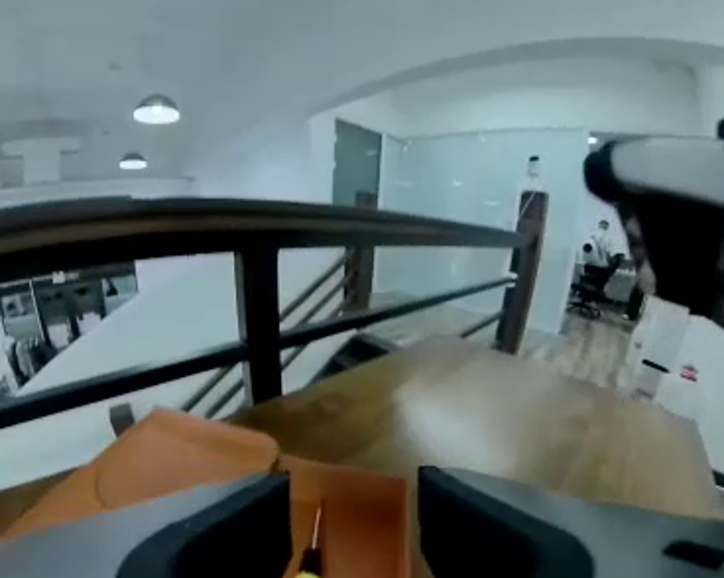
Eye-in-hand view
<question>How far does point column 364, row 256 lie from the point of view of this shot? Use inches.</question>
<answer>I'd estimate 102.0 inches.</answer>
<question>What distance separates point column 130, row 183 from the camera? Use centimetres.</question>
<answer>536.1 centimetres.</answer>
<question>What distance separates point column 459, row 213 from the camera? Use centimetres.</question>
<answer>Roughly 408.0 centimetres.</answer>
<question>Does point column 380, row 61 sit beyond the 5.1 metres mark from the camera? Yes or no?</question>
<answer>No.</answer>
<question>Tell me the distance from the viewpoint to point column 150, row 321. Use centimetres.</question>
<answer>Approximately 154.5 centimetres.</answer>
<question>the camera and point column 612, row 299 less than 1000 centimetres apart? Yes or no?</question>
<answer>Yes.</answer>
